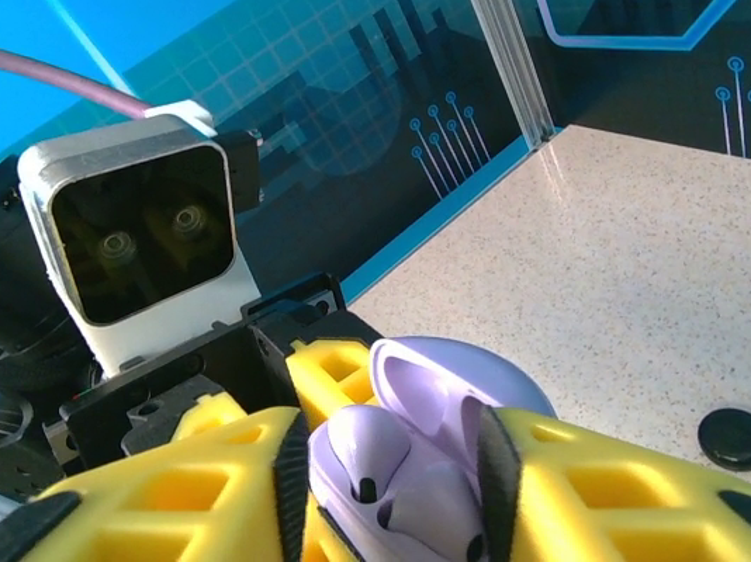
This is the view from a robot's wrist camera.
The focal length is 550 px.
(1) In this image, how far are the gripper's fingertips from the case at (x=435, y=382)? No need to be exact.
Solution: 2 centimeters
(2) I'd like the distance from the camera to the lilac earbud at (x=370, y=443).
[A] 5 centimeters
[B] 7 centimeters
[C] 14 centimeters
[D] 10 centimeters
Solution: D
